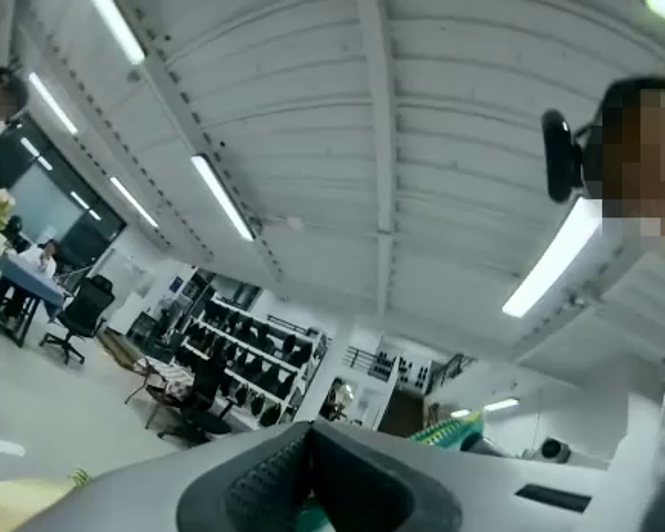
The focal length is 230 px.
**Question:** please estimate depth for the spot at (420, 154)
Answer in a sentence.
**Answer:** The range from the camera to the spot at (420, 154) is 1.64 meters.

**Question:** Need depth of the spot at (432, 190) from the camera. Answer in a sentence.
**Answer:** The spot at (432, 190) appears at a camera distance of 1.83 meters.

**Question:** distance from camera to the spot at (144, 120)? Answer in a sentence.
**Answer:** By my estimate, the spot at (144, 120) is 2.17 meters from the camera.

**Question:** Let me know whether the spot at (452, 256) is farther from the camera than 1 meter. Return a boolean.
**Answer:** True

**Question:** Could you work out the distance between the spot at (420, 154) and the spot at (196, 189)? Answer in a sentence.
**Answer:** In the real scene, the spot at (420, 154) and the spot at (196, 189) are separated by 2.89 meters, point to point.

